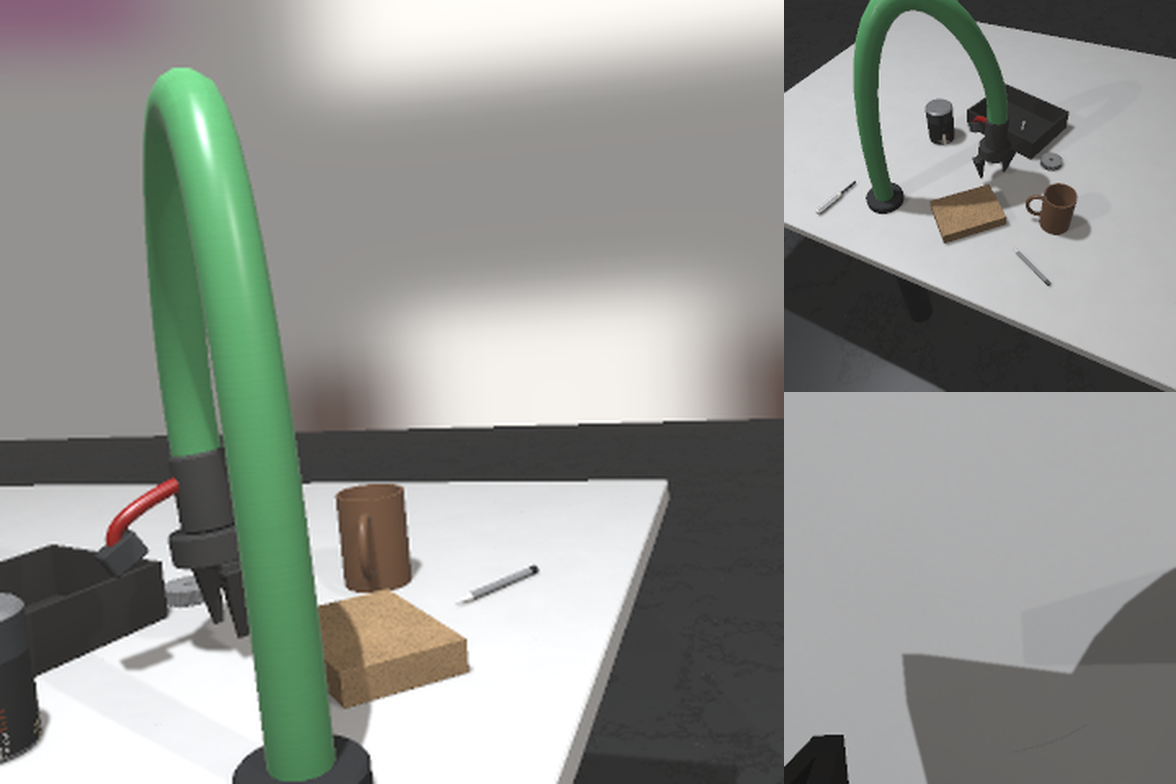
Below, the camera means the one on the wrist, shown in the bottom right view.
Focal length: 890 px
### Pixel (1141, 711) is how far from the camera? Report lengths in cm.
That's 12.9 centimetres.

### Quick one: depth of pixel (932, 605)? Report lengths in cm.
The depth is 12.3 centimetres.

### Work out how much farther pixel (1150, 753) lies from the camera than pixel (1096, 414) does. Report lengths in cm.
I'd say 3.0 centimetres.

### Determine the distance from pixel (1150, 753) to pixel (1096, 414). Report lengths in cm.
About 5.5 centimetres apart.

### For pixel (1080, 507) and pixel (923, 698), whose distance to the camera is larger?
My answer is pixel (923, 698).

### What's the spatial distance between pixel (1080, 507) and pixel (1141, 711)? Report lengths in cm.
The distance is about 3.5 centimetres.

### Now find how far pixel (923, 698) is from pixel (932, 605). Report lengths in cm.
Roughly 1.7 centimetres.

